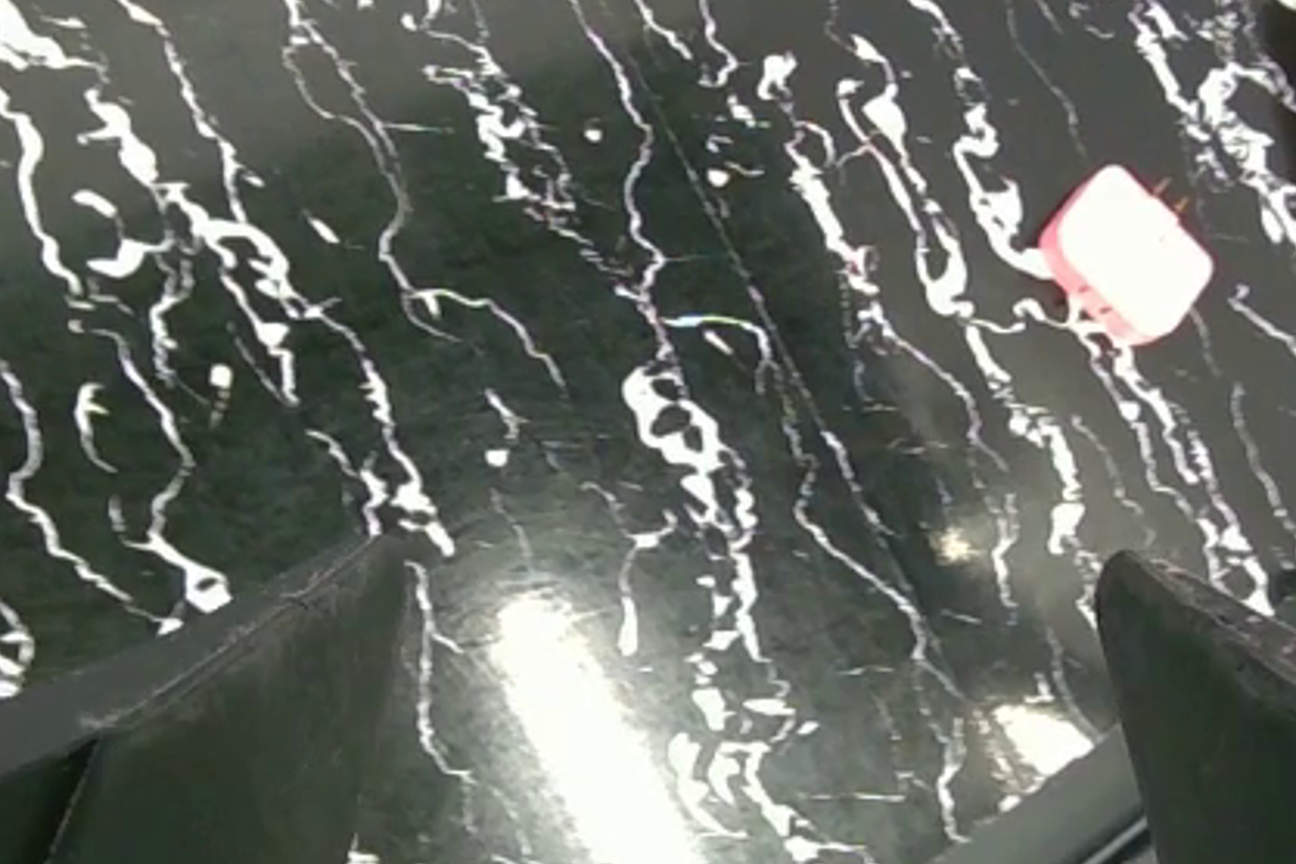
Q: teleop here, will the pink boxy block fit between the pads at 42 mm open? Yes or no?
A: no
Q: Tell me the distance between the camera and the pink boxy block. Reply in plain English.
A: The depth is 494 mm.
